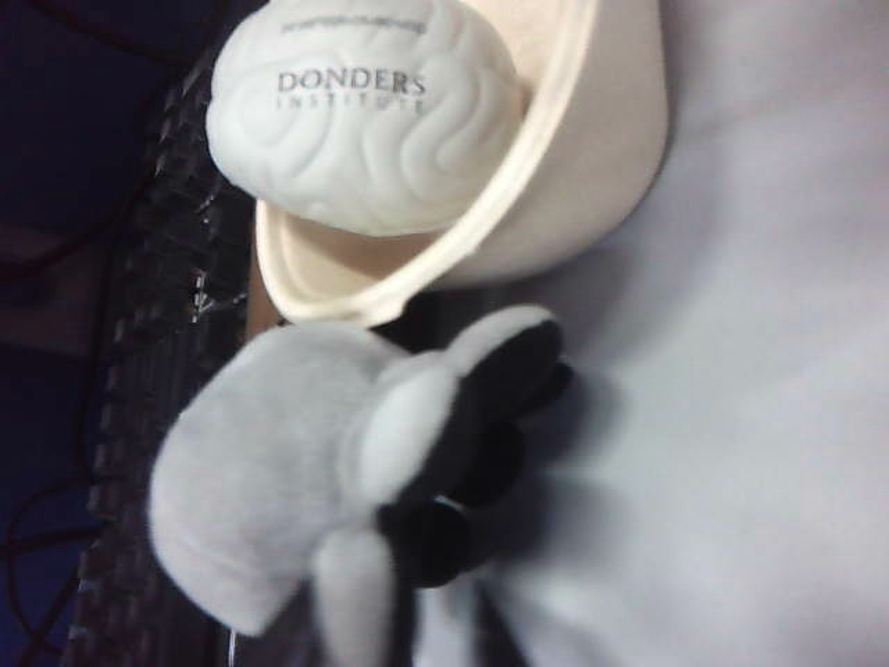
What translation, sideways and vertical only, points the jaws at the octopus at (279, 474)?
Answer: 1.9 centimeters to the left and 1.0 centimeters up
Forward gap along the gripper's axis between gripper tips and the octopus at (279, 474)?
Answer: 1.3 centimeters
